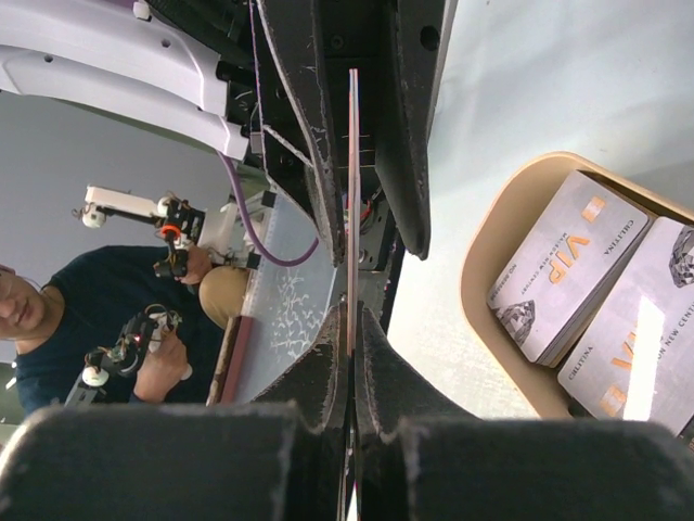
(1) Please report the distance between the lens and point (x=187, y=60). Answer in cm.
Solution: Its depth is about 30.3cm.
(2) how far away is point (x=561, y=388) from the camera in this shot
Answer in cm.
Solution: It's about 21.8cm away.
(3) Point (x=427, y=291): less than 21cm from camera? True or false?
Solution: false
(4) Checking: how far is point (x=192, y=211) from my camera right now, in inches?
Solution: Depth: 44.8in.
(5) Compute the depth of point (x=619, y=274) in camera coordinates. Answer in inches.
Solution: 8.0in from the camera.
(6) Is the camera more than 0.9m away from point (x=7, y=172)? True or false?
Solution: true
